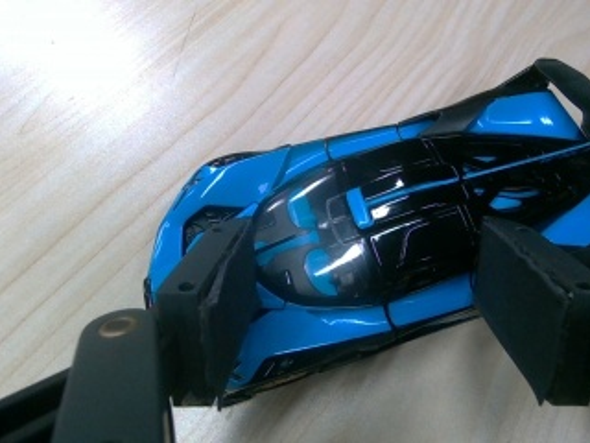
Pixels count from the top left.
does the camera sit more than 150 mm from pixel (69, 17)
yes

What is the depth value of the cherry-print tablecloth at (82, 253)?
not found

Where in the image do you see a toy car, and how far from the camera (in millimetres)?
(380, 240), 94 mm

